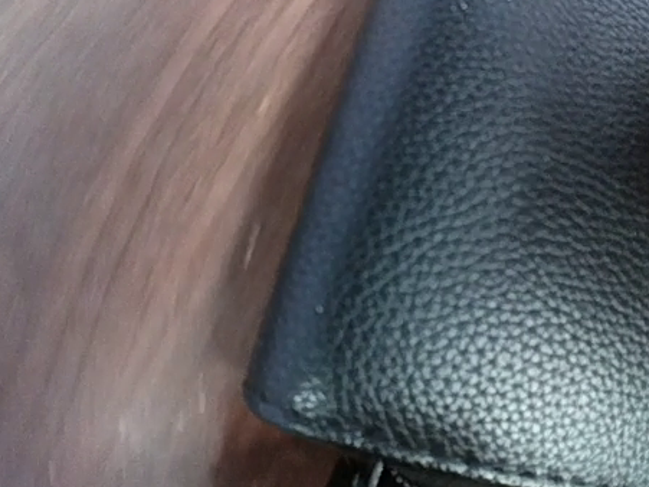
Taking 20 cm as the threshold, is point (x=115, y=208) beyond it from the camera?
nope
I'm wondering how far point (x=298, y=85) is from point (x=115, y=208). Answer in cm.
5.0 cm
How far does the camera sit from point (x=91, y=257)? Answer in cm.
10.1 cm
